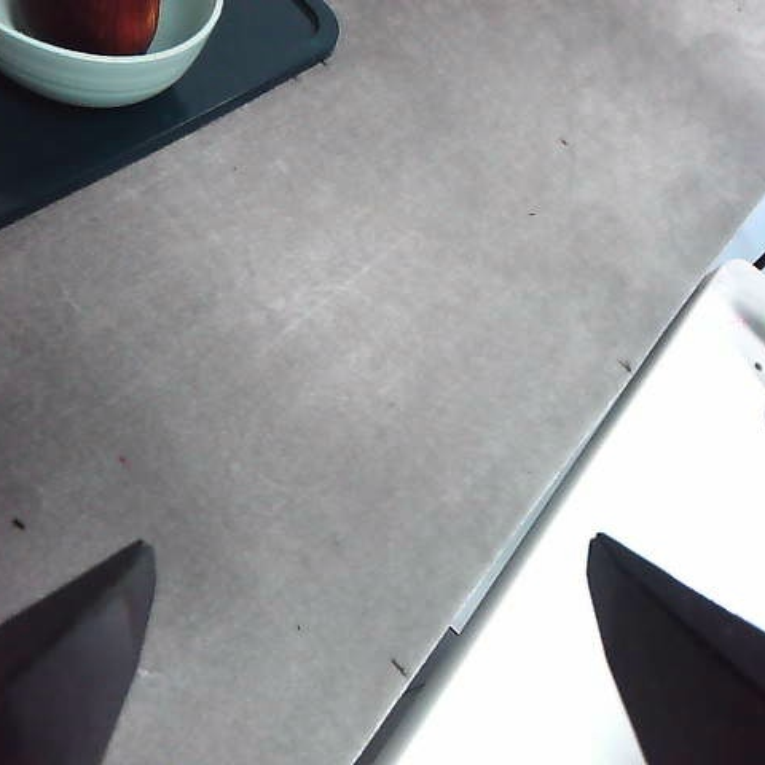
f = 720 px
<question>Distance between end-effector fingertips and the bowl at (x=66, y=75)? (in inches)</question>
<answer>Approximately 10.3 in.</answer>
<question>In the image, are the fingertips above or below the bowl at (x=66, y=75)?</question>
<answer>In the image, the fingertips are below the bowl at (x=66, y=75).</answer>
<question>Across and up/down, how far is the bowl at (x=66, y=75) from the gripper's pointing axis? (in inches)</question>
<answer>Go 4.9 in left and 3.3 in up.</answer>
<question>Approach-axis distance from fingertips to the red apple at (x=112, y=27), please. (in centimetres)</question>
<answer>24.8 cm.</answer>
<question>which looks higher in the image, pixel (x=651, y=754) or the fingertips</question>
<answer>The fingertips are higher in the image.</answer>
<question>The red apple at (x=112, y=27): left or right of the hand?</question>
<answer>Easy: left.</answer>
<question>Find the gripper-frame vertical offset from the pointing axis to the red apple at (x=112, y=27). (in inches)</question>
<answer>Go 4.2 in up.</answer>
